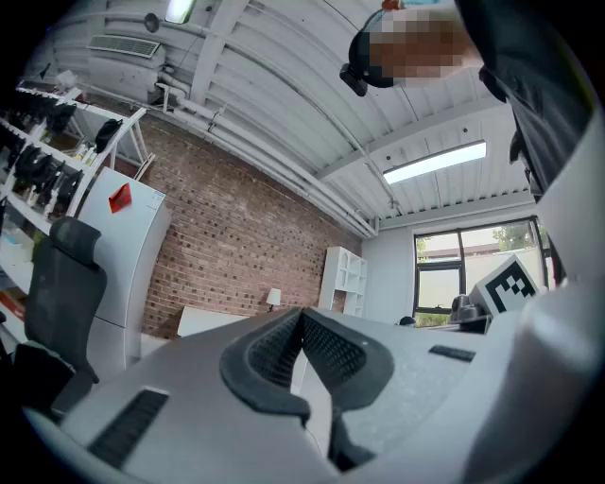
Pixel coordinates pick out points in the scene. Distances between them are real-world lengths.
As the crow flies, pixel (x=223, y=238) to pixel (x=334, y=283) is 1.58 m.
From the camera's viewpoint, the farther of pixel (x=175, y=226) and pixel (x=227, y=185) is pixel (x=227, y=185).
Out of pixel (x=295, y=240) and pixel (x=223, y=238), the one further from the camera is pixel (x=295, y=240).
